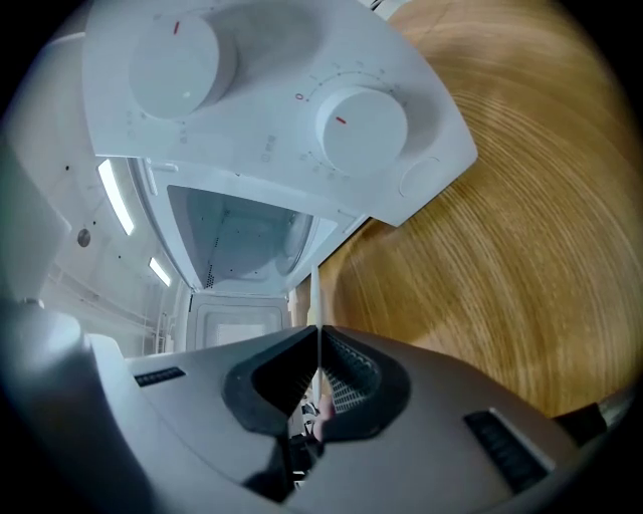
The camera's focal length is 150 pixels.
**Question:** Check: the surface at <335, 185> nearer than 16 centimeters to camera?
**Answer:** Yes.

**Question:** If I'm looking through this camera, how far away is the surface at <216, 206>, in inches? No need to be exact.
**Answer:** It's about 13 inches away.

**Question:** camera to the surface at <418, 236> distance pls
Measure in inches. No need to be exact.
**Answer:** The camera is 5 inches from the surface at <418, 236>.

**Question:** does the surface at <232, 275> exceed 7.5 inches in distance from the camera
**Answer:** Yes.

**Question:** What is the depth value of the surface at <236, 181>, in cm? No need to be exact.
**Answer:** Looks like 10 centimeters.

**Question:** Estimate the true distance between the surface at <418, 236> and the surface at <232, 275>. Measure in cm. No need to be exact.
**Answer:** Best guess: 39 centimeters.

